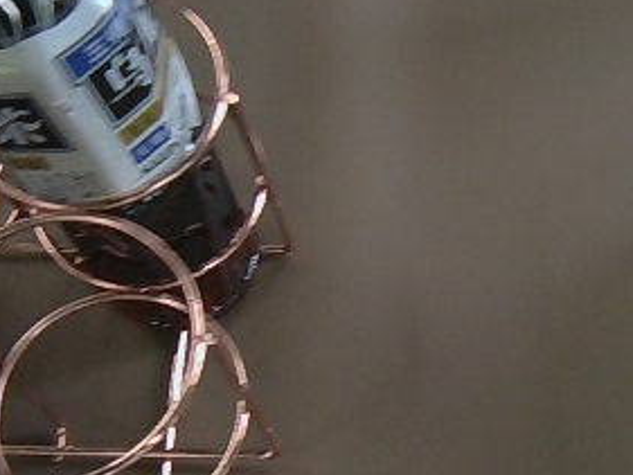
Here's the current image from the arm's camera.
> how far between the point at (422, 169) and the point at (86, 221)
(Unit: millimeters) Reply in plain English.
In the real scene, the point at (422, 169) and the point at (86, 221) are separated by 165 mm, point to point.
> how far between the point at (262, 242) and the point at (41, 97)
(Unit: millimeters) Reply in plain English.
In the real scene, the point at (262, 242) and the point at (41, 97) are separated by 167 mm, point to point.
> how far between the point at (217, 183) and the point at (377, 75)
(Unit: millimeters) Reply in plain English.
In the real scene, the point at (217, 183) and the point at (377, 75) are separated by 138 mm, point to point.
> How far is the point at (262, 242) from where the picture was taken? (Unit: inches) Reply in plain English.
The depth of the point at (262, 242) is 18.1 in.
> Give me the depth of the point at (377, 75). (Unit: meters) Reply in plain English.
The point at (377, 75) is at a depth of 0.498 m.
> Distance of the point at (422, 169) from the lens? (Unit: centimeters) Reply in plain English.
The point at (422, 169) sits 46.9 cm from the camera.
